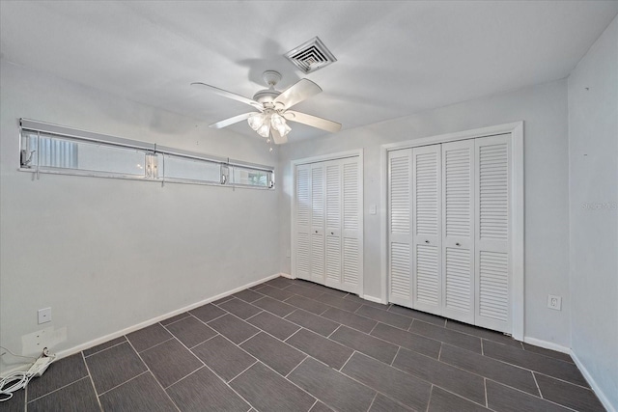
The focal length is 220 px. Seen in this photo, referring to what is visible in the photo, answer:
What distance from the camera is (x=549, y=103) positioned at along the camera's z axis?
1899mm

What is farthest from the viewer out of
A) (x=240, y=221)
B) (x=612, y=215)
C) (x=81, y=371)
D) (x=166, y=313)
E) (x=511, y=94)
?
(x=240, y=221)

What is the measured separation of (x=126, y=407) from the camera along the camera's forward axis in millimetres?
1395

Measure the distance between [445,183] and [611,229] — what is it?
1.18 m

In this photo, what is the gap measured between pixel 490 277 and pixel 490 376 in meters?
0.90

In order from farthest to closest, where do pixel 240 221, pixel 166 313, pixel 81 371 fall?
pixel 240 221
pixel 166 313
pixel 81 371

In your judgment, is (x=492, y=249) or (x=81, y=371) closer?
(x=81, y=371)

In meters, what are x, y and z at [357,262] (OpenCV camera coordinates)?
(0.66, 0.77, 3.04)

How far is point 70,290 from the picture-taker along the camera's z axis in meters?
1.88

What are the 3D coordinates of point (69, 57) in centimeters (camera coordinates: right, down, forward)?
(-170, -105, 158)

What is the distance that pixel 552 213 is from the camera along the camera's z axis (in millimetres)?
1896

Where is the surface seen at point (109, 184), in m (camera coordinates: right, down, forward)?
(-1.85, -0.20, 2.08)

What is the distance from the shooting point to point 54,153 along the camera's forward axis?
1.83 meters

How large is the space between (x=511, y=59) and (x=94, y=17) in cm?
267

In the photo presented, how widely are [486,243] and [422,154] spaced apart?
1104 millimetres

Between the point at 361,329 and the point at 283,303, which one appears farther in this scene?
the point at 283,303

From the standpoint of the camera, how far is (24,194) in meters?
1.69

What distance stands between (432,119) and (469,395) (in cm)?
242

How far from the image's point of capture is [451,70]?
1740 millimetres

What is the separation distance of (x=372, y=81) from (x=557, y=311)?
2.48 metres

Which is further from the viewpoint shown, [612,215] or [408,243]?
[408,243]

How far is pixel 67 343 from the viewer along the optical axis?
1.86 m

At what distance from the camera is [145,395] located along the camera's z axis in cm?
149
